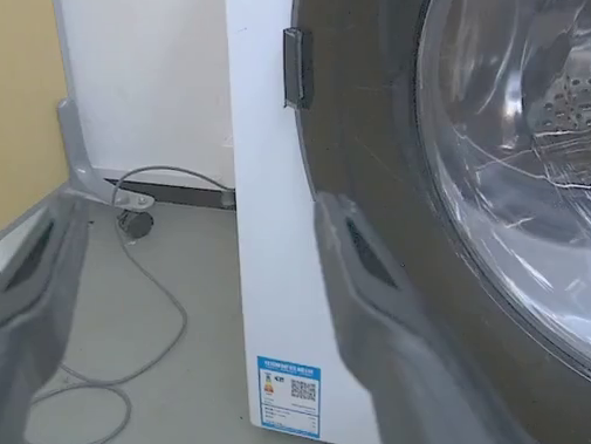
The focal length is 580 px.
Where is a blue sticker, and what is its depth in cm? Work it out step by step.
Location: (288, 381)
Edge pixels: (260, 395), (320, 399)
Size in pixels = √((320 - 260)² + (399 - 395)²) = 60 px
True size ≈ 6.7 cm
Distance = focal length · true size / size in pixels = 580 · 6.7 / 60 = 64.8 cm
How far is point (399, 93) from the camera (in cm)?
43.6
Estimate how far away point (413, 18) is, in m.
0.42
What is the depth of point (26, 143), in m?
1.09
